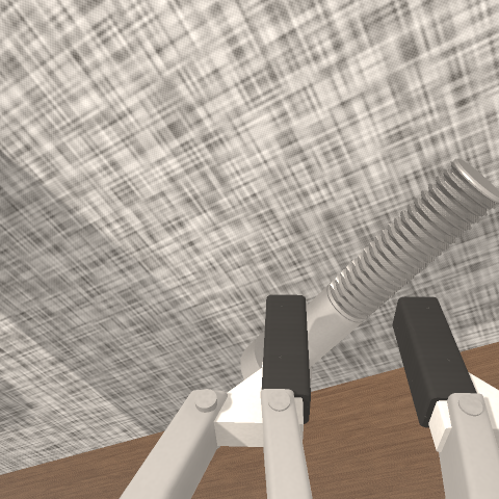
Would the gripper still be short of the spot at (455,258) after advancing 5 centimetres in the direction it points? -> No.
Left or right: which way must the jaws travel to line up with the bolt? -> Right.
How far do the fingertips need to slide left or right to match up with the spot at (455,258)? [cm] -> 3.6 centimetres right.
To get my fingers lined up with the spot at (8,175), which way and how far do I move sideways? [cm] -> 10.1 centimetres left.
